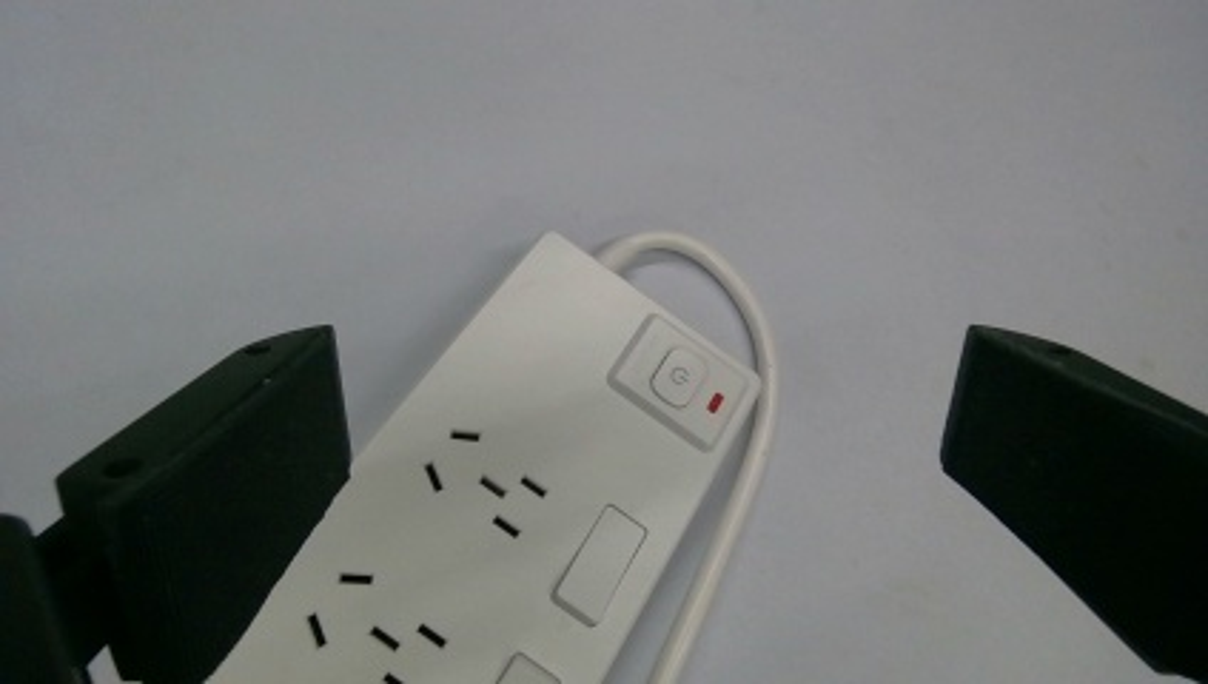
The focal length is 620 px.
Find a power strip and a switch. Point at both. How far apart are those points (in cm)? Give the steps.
Power strip: pixel (471, 577), depth: about 15.9 cm
Switch: pixel (585, 591), depth: about 16.4 cm
Gap in the image plane: about 3.0 cm
Depth gap = 16.4 - 15.9 = 0.5 cm
Total distance = sqrt(gap in the image plane^2 + depth gap^2) = sqrt(3.0^2 + 0.5^2) = 3.0 cm
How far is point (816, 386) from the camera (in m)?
0.232
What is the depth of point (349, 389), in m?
0.191
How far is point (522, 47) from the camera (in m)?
0.249
